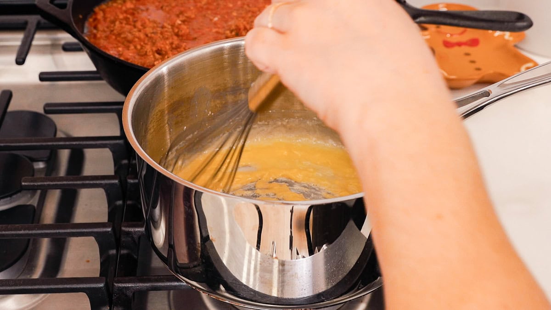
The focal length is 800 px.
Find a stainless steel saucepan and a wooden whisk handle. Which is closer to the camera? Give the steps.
Stainless steel saucepan: at (238, 224), depth ≈ 53.3 cm
Wooden whisk handle: at (261, 89), depth ≈ 64.2 cm
Depths: 53.3 < 64.2
Closer to the camera: stainless steel saucepan
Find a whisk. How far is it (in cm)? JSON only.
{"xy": [226, 140], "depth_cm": 73.7}
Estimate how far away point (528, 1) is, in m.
0.89
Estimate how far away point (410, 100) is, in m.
0.47
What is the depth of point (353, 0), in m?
0.50
